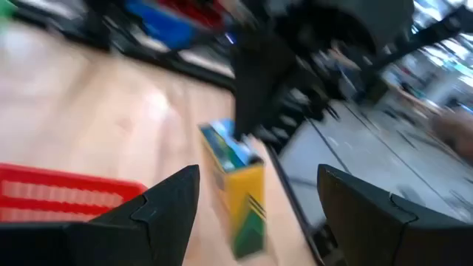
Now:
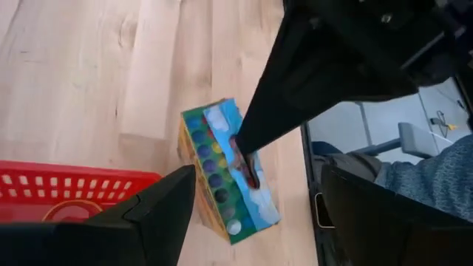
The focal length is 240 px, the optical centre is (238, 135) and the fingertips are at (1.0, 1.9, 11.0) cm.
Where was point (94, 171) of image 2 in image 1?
[93, 178]
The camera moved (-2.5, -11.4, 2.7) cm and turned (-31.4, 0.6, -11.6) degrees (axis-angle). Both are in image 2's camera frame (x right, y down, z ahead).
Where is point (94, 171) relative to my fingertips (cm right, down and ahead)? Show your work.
Same point in image 1: (93, 178)
Lens distortion: small
Without the rotation = (93, 178) rotated by (31.4, -0.6, 11.6) degrees = (84, 7)
Shift in y = 7 - 171 = -164 px
Pixels from centre = 7 - 135 = -128 px
Depth = (focal length · move down - pixels from centre · move ahead) / shift = (240 · (-11.4) - (-128) · 2.7) / (-164) = (-2736 - (-345.6)) / (-164) = -2390.4 / (-164) = 14.6 cm
Right of the camera ≈ -8.9 cm
Down from the camera ≈ 2.3 cm
Offset = (right, down, depth) - fingertips = (-8.9, 2.3, 14.6) - (1.0, 1.9, 11.0) = (-9.9, 0.4, 3.6) cm
If I closed now, would that point be between the fingertips? no
